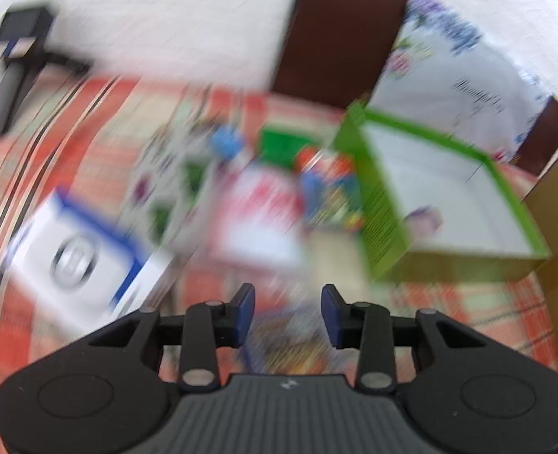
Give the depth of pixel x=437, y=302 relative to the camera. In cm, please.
Approximately 27.0 cm
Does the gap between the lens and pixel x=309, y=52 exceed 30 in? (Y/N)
N
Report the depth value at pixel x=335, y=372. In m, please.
Approximately 0.201 m
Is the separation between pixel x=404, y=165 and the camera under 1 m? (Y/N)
Y
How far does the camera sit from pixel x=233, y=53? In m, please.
Approximately 0.404 m
